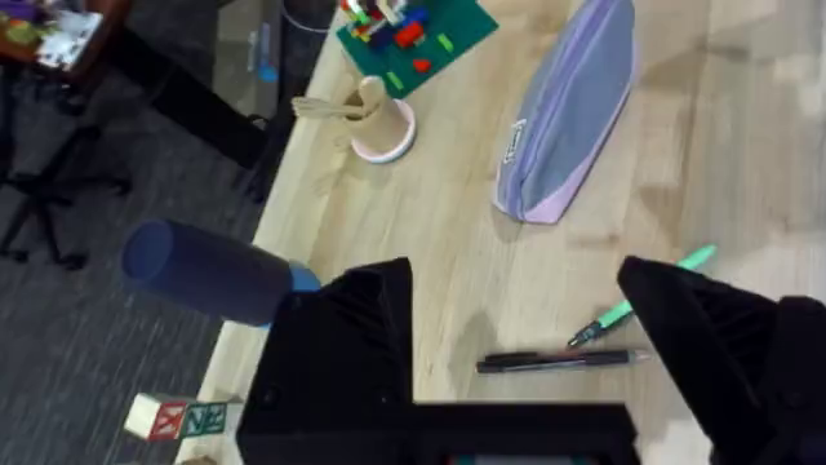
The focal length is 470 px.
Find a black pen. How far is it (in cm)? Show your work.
Pixel: (518, 361)
Endpoints: (476, 364), (647, 353)
Span in the image = √((647 − 476)² + (364 − 353)²) = 171 px
Physical span ≈ 14.3 cm
Depth = focal length × physical span ÷ span in the image = 470 × 14.3 ÷ 171 = 39.3 cm
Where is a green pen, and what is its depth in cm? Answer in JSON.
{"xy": [595, 331], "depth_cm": 40.0}
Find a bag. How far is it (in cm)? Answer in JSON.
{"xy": [581, 84], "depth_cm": 39.4}
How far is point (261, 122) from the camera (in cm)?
172.6
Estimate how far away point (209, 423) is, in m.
0.455
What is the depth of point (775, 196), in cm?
39.3
